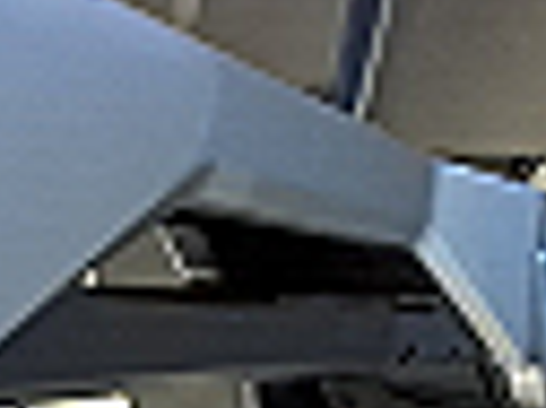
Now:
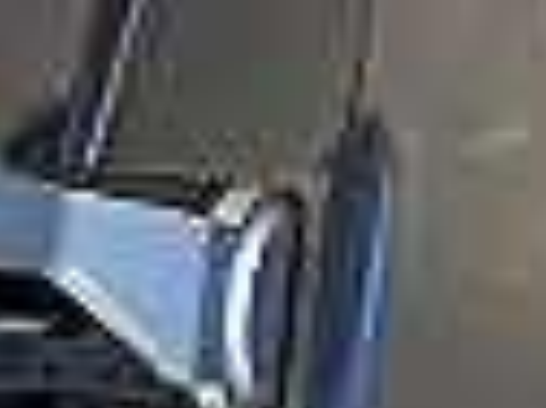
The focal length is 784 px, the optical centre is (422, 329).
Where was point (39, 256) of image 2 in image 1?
[411, 228]
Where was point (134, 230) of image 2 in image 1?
[490, 202]
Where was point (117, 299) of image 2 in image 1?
[469, 274]
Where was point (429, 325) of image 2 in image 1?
out of view
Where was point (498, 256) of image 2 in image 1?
out of view
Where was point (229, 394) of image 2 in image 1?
out of view
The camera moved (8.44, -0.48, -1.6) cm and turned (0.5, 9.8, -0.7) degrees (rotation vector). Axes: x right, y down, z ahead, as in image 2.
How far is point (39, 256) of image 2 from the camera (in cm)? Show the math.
Match in image 1: (411, 228)
Lens distortion: small
Without the rotation = (411, 228) rotated by (-0.5, -9.8, 0.7) degrees = (277, 232)
Parallax in x = 277 − 39 = 238 px
Pixels from centre = 277 − 422 = -145 px
Depth = (focal length × move right − pixels from centre × move ahead) / parallax = (784 × 8.44 − (-145) × (-1.6)) / 238 = (6616.96 − 232) / 238 = 6384.96 / 238 = 26.8 cm
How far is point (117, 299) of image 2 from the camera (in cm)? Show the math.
Match in image 1: (469, 274)
Lens distortion: small
Without the rotation = (469, 274) rotated by (-0.5, -9.8, 0.7) degrees = (335, 280)
Parallax in x = 335 − 117 = 218 px
Pixels from centre = 335 − 422 = -87 px
Depth = (focal length × move right − pixels from centre × move ahead) / parallax = (784 × 8.44 − (-87) × (-1.6)) / 218 = (6616.96 − 139.2) / 218 = 6477.76 / 218 = 29.7 cm
